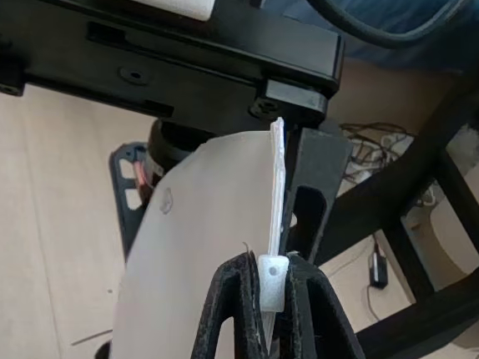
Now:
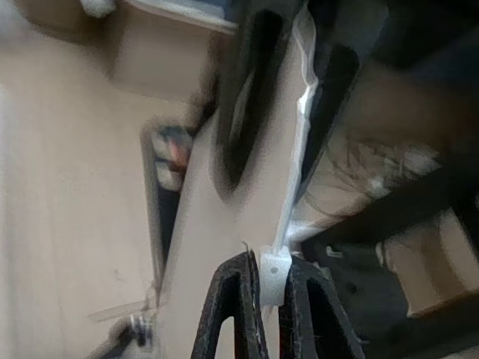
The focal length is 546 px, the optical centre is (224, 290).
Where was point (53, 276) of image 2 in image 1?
[47, 297]
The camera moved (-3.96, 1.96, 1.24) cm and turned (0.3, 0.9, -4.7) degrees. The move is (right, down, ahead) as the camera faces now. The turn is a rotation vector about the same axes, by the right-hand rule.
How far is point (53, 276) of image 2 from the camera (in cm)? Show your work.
In image 1: (47, 297)
Lens distortion: small
Corrected for the turn = (47, 297) rotated by (-0.3, -0.9, 4.7) degrees = (37, 285)
Parallax in x = 37 - 53 = -16 px
Pixels from centre = 37 - 224 = -187 px
Depth = (focal length * move right - pixels from centre * move ahead) / parallax = (546 * (-3.96) - (-187) * 1.24) / (-16) = (-2162.16 - (-231.88)) / (-16) = -1930.28 / (-16) = 120.6 cm
